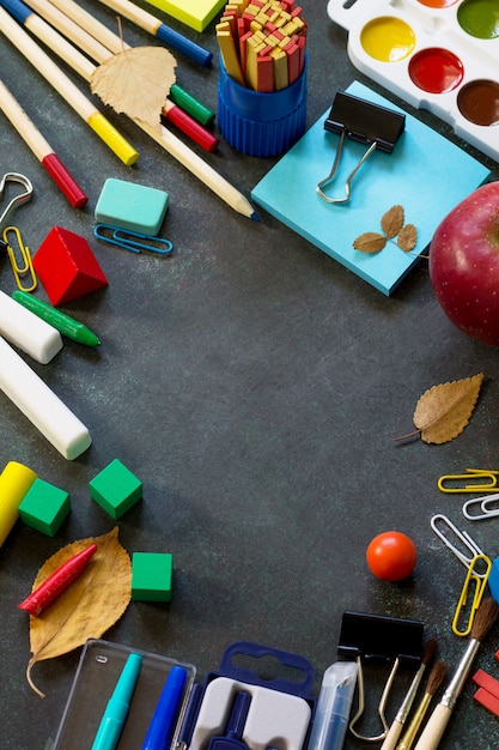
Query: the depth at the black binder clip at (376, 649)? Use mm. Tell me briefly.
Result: About 722 millimetres from the camera.
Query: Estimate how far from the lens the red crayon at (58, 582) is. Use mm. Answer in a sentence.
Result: It's 729 millimetres away.
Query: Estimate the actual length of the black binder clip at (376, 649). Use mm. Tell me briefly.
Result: around 56 millimetres
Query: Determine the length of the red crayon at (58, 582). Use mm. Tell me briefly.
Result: Roughly 43 millimetres.
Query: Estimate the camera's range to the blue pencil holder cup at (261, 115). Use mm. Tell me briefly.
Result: Maybe 810 millimetres.
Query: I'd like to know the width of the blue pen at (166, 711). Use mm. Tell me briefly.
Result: The blue pen at (166, 711): about 9 millimetres.
